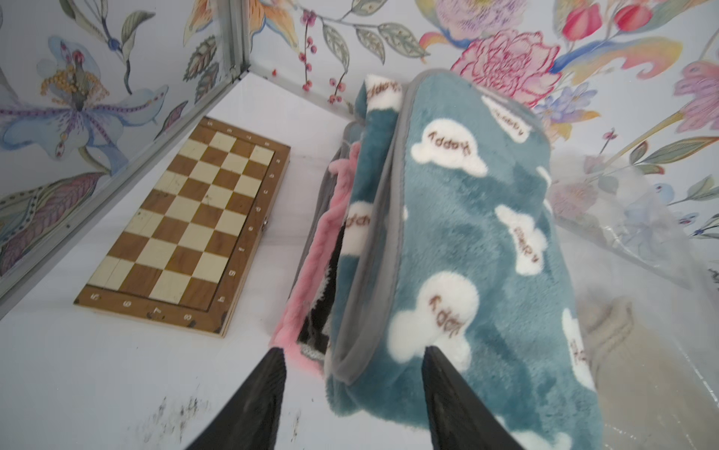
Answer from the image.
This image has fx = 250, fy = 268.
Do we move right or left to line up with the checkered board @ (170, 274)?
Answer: Left.
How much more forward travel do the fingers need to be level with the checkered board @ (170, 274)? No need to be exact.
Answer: 13 cm.
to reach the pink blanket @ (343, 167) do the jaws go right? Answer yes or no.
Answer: No.
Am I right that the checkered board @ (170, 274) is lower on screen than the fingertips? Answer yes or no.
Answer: No.
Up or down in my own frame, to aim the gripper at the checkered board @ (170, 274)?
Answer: Down.
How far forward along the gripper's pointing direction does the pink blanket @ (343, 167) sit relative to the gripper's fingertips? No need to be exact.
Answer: 26 cm.
